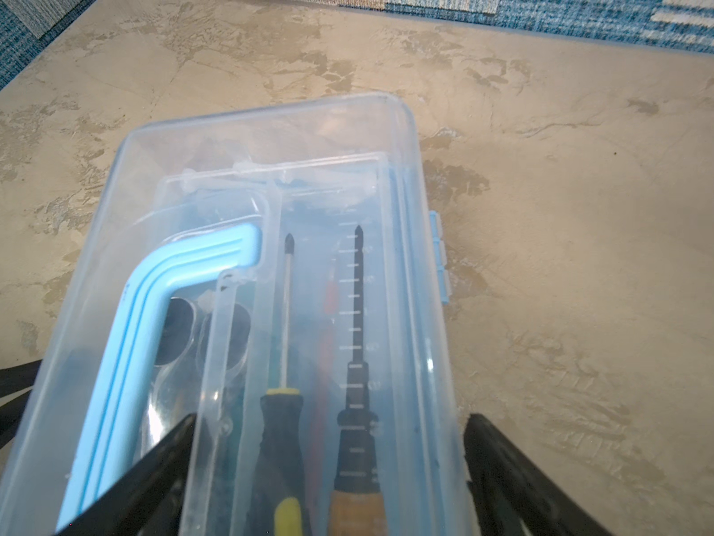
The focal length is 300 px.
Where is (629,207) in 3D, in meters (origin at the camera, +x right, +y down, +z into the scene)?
(0.202, -0.043, 0.240)

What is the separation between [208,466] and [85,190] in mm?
343

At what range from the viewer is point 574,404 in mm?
195

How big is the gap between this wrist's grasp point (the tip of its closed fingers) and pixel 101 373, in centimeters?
8.1

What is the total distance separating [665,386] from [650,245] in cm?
9.0

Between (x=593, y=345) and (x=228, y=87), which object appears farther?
(x=228, y=87)

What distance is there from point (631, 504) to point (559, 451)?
0.037 m

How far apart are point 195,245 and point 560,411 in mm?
221

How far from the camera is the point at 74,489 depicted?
0.278ft

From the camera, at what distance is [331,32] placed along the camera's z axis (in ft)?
1.159

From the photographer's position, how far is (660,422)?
18.9 centimetres

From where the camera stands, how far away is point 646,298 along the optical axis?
215mm

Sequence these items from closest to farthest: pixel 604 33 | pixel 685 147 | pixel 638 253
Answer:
pixel 638 253
pixel 685 147
pixel 604 33

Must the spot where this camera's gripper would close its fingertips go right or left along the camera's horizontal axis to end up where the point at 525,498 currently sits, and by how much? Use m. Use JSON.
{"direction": "right", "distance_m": 0.045}

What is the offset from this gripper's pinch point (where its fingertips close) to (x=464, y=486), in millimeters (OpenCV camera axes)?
(41, 15, 3)

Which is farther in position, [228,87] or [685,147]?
[228,87]

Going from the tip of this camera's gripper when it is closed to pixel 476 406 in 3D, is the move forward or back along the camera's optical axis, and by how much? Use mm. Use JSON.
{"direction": "forward", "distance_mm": 103}

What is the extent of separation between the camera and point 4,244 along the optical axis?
0.914 feet

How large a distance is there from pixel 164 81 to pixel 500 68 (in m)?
0.380

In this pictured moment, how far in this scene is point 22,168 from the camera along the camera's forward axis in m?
0.318

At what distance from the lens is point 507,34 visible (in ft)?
1.061

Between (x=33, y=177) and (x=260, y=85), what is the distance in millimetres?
271

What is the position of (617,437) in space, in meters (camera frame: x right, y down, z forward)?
(0.150, 0.092, 0.187)

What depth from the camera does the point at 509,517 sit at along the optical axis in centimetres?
8.2

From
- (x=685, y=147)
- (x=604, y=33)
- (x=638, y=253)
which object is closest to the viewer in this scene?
(x=638, y=253)

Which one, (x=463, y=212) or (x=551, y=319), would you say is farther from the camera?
(x=463, y=212)

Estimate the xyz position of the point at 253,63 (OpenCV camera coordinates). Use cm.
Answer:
(-12.3, -22.7, 34.6)
